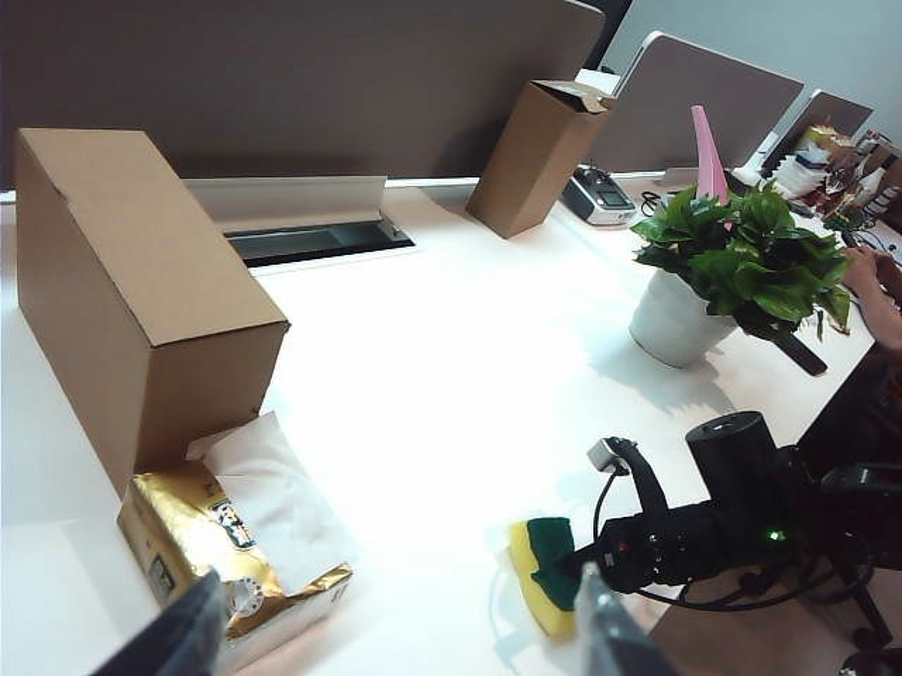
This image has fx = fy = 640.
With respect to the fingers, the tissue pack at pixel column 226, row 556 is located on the left.
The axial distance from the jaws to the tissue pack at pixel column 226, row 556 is 23 cm.
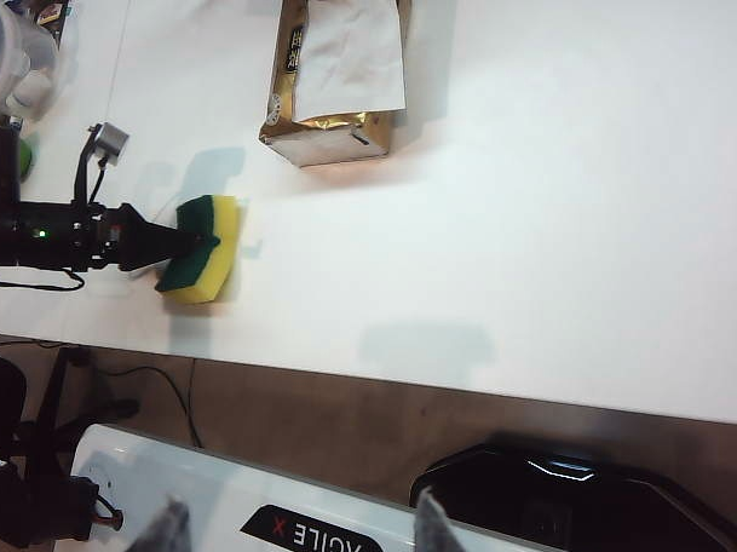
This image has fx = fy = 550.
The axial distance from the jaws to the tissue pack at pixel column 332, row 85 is 37 cm.
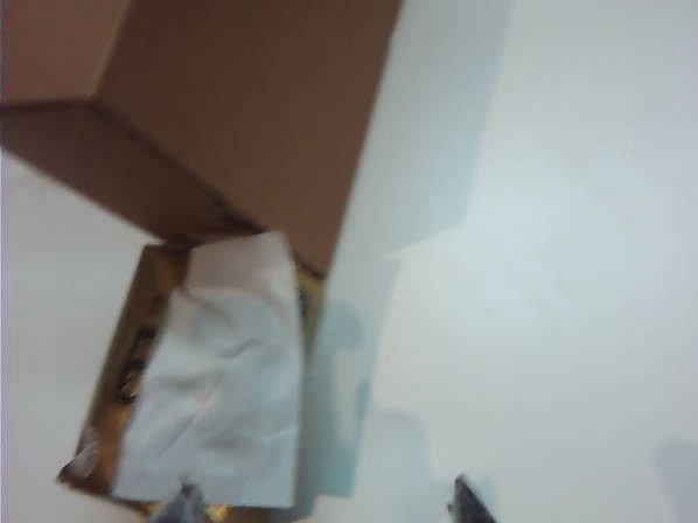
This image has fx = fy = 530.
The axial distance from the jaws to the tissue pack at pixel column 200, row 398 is 13 cm.
